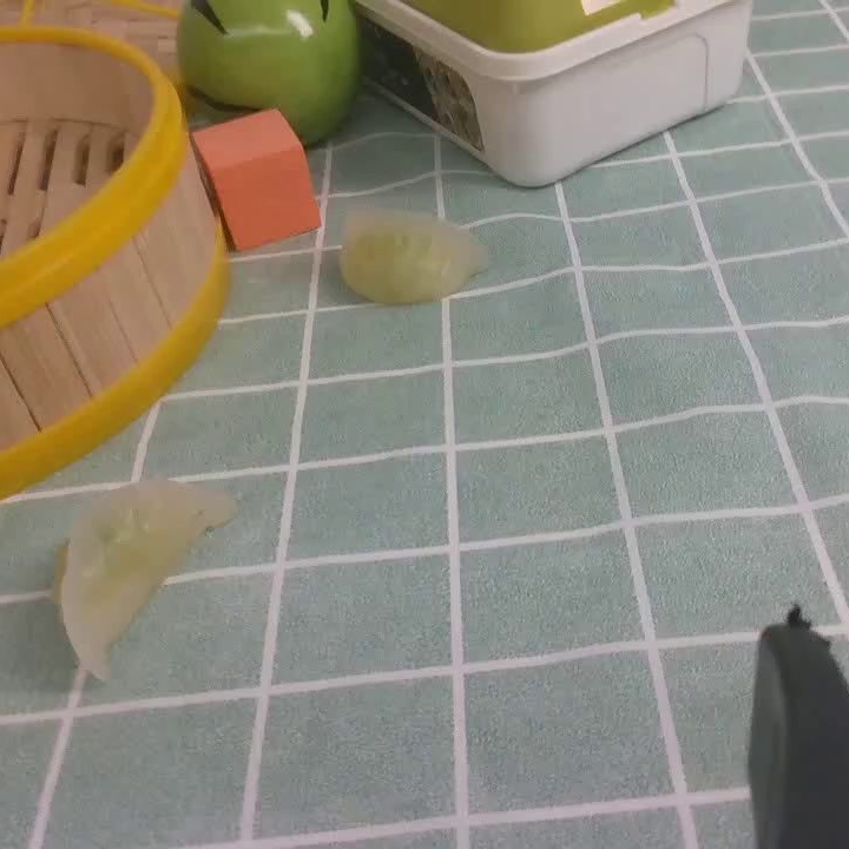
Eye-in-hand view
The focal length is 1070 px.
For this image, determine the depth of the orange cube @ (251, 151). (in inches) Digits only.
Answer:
15.6
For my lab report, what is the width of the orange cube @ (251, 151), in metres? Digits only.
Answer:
0.036
